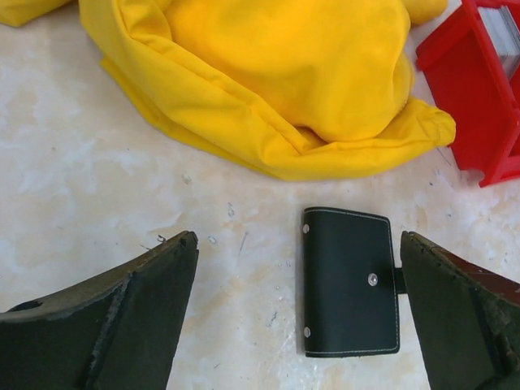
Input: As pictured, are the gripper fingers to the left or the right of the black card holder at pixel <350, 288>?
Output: Left
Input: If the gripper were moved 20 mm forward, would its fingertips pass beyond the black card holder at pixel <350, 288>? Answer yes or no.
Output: No
